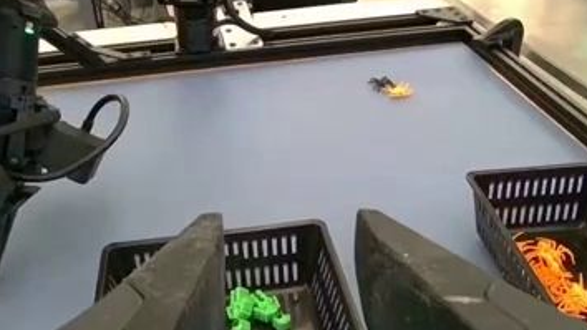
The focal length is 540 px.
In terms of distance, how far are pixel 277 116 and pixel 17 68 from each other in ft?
1.00

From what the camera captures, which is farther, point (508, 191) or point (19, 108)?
point (508, 191)

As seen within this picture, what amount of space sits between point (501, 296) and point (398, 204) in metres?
0.42

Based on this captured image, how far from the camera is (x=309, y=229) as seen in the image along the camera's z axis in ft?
1.26

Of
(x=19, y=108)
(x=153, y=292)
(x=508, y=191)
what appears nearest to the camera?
(x=153, y=292)

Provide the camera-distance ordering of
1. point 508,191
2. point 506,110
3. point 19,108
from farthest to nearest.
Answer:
point 506,110, point 508,191, point 19,108

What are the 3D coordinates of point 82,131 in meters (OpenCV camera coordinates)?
(-0.163, -0.026, 0.399)

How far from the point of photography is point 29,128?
360 millimetres

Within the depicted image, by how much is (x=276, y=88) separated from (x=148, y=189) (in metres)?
0.23

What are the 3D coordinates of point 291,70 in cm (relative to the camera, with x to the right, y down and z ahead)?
(-0.5, -12.3, 70.2)

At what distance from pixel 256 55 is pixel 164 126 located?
191 millimetres

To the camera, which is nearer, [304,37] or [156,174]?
[156,174]

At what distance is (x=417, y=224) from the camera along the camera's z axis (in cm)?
46.3

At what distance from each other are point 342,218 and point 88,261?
0.704 ft

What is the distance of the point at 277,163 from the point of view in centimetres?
53.6

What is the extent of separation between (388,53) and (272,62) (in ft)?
0.52

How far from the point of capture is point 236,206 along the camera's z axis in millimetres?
481

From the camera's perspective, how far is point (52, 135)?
38.8 cm

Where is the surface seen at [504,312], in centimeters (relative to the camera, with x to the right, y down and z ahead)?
(2.5, 1.8, 6.8)

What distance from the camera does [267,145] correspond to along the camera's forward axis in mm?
562

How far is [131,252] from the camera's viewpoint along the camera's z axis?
0.36 meters

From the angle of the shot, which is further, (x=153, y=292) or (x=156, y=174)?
(x=156, y=174)

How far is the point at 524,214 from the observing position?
1.462 ft
